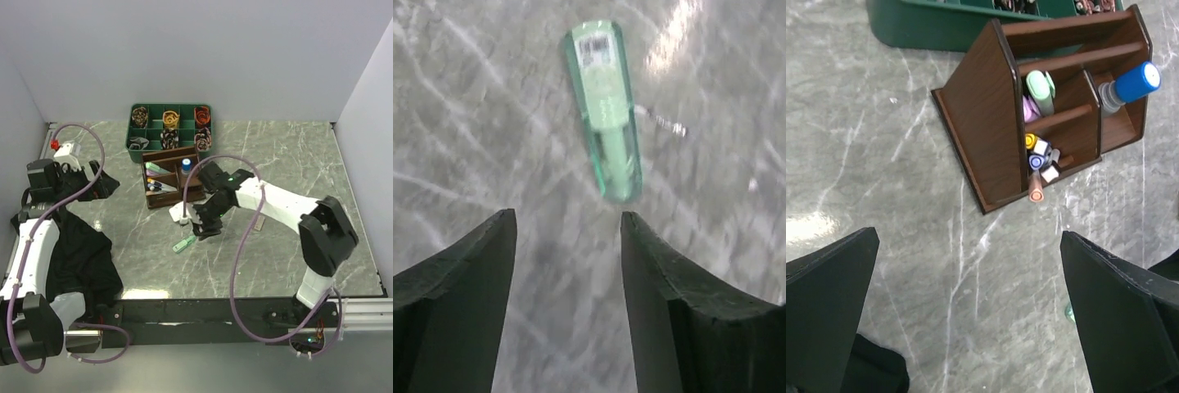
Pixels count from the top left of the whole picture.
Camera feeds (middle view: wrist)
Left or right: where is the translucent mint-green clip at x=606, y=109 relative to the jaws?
right
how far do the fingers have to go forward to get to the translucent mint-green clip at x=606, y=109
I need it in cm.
6.8 cm
